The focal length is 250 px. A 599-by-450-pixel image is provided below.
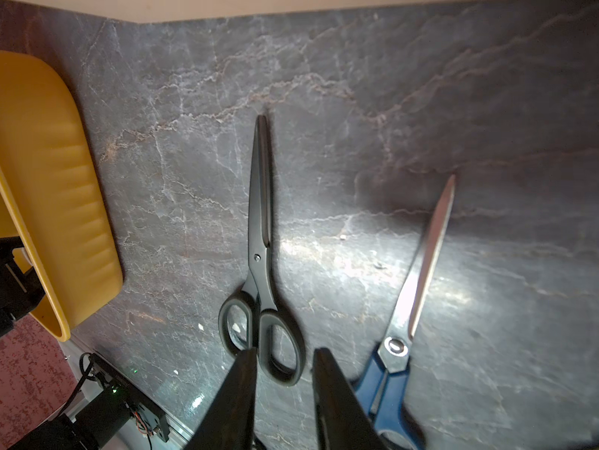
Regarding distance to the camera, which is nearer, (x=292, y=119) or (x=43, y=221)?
(x=292, y=119)

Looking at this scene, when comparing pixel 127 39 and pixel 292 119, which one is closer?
pixel 292 119

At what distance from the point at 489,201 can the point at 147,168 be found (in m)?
0.203

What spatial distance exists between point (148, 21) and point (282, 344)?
205 millimetres

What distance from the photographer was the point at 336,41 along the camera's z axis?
3.94 inches

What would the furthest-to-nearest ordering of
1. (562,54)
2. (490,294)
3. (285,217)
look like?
(285,217) → (490,294) → (562,54)

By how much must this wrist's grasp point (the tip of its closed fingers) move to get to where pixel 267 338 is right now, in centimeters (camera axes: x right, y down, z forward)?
(-1.6, 2.5, 8.2)

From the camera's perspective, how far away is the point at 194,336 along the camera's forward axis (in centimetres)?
24.2

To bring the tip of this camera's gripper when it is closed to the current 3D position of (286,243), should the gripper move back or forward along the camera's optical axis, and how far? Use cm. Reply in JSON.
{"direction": "forward", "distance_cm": 5.3}

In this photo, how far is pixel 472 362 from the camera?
0.126 m

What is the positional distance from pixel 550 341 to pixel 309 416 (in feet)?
0.539

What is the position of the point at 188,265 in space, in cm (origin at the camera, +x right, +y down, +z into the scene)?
(-9.2, 3.1, 20.2)

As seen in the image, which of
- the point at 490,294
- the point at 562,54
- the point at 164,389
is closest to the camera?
the point at 562,54

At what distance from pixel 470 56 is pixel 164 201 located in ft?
0.624

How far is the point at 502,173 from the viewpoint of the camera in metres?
0.094

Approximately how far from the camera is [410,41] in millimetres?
91

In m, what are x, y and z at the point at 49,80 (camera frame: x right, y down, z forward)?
(-0.185, -0.099, 0.170)

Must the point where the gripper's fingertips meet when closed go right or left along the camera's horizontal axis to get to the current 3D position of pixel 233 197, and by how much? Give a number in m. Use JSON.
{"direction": "left", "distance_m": 0.034}

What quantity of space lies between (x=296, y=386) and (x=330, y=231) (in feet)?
0.426

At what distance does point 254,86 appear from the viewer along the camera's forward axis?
0.121 m

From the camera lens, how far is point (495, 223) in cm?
10.1

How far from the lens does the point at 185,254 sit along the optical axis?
0.198 metres

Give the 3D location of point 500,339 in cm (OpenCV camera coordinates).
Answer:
(8.6, 4.6, 11.6)

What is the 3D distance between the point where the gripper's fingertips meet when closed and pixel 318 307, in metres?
0.063

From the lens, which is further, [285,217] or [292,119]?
[285,217]

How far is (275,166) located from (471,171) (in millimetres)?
84

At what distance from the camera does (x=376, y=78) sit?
0.099 metres
